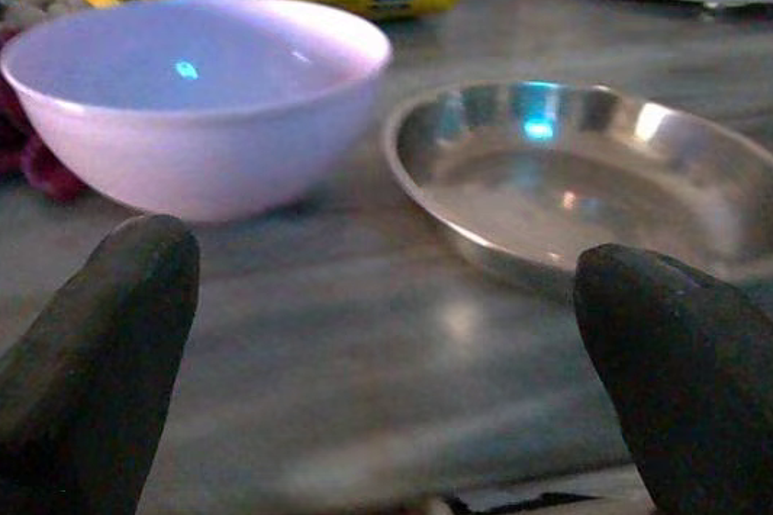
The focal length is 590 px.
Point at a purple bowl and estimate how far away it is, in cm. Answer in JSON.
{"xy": [197, 96], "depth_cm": 27.2}
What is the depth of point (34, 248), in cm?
21.9
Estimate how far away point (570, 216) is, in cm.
24.5
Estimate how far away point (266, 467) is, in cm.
15.1
